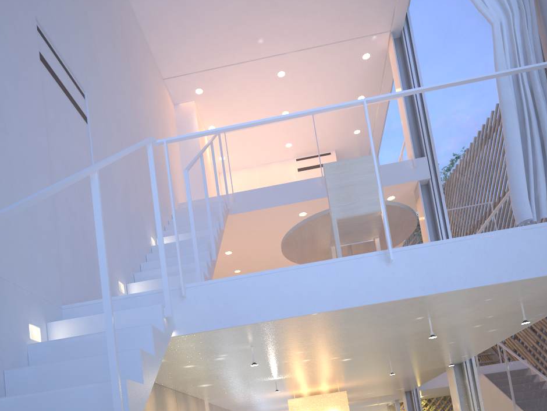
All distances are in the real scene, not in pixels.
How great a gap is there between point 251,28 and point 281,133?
120 cm

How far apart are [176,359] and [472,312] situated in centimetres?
115

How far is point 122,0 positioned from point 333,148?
2514mm

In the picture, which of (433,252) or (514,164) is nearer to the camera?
(433,252)

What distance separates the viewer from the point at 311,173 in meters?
5.38

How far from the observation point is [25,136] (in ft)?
5.61

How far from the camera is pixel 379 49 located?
441 cm

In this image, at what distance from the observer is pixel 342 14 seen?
4078mm

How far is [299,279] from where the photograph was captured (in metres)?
1.55

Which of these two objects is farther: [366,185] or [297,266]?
[366,185]

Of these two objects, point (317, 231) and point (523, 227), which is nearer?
point (523, 227)

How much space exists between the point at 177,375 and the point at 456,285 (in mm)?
1297

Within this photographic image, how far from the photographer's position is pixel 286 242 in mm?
2213

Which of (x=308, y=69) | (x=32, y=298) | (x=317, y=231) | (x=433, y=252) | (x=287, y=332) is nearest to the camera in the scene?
(x=32, y=298)

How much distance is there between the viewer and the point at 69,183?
3.16 ft

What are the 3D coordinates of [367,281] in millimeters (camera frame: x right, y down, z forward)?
(294, 225, 1522)

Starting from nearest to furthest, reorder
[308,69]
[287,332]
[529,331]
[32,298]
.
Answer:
[32,298]
[287,332]
[308,69]
[529,331]

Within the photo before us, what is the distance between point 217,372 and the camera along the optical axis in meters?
2.19

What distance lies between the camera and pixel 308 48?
4298 millimetres

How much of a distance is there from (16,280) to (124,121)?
1655mm

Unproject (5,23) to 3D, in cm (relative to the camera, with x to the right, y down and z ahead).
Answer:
(-84, -53, 182)

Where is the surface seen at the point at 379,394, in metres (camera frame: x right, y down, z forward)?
(1.12, 1.88, 4.73)

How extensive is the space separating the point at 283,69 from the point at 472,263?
3173 mm
